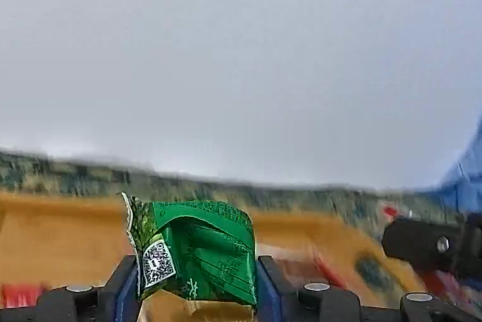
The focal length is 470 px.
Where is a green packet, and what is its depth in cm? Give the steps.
Pixel: (194, 246)
Opposite edges: (186, 298), (192, 201)
Apparent size = √((192 − 186)² + (298 − 201)²) = 97 px
Physical size ≈ 3.2 cm
Depth = focal length × physical size / apparent size = 470 × 3.2 / 97 = 15.5 cm
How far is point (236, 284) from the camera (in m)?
0.14
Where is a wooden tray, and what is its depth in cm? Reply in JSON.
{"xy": [15, 238], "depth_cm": 37.5}
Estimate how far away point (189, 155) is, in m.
0.70
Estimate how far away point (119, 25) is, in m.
0.62
